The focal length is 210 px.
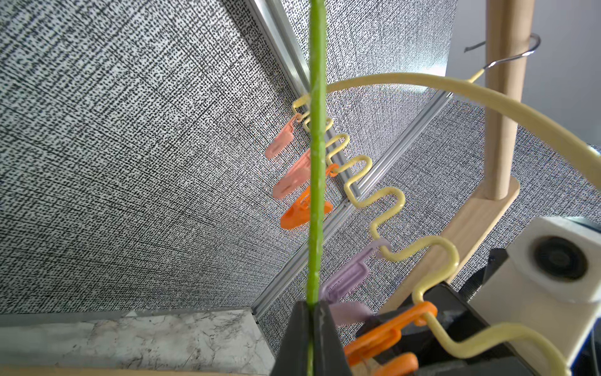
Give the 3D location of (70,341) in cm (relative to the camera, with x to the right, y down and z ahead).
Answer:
(-30.6, 18.0, 27.1)

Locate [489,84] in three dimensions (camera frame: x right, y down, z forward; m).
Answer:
(0.180, -0.100, 0.208)

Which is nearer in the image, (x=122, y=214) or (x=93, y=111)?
(x=93, y=111)

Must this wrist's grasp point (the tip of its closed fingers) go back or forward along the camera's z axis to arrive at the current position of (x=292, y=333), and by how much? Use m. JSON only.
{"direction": "back", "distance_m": 0.021}

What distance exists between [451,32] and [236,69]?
2.056 feet

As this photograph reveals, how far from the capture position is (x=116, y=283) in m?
0.340

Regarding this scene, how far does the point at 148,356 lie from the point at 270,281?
385 mm

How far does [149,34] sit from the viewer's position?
22.6 centimetres

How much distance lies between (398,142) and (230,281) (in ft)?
2.180

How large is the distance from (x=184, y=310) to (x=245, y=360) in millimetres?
169

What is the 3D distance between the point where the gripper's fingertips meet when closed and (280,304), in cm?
63.9

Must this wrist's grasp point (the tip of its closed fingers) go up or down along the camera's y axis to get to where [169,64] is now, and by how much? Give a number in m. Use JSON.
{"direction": "up", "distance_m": 0.191}

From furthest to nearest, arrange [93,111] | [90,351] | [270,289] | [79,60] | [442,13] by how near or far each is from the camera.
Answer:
[270,289], [442,13], [90,351], [93,111], [79,60]

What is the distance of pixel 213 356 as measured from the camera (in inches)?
16.05

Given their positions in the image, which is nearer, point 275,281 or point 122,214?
point 122,214

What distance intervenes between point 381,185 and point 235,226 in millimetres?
484

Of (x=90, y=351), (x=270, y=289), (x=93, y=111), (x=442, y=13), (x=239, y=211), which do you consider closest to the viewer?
(x=93, y=111)

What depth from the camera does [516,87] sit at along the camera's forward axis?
7.99 inches

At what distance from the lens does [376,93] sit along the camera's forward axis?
0.520 meters

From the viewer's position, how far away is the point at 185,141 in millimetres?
305

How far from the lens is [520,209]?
52.4cm

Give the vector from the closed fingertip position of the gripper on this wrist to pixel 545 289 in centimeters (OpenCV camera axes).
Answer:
(12.0, -0.4, 1.0)

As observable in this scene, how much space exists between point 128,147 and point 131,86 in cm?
7.0

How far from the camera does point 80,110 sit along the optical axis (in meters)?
0.222

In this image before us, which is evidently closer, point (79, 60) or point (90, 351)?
point (79, 60)

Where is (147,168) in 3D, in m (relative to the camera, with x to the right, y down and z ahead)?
(-0.222, -0.030, 0.290)

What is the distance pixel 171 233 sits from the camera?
0.366 meters
